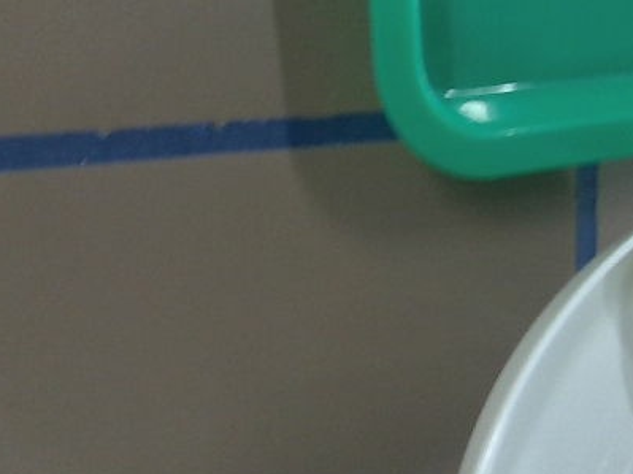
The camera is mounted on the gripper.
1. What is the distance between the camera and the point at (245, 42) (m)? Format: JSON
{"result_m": 0.228}
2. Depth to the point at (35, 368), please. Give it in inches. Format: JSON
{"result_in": 9.2}
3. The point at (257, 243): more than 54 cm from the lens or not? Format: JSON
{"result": false}
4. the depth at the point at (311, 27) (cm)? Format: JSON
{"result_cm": 23.2}
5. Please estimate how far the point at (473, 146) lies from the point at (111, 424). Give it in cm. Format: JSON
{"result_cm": 14.3}
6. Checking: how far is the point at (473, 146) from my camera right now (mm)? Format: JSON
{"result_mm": 221}
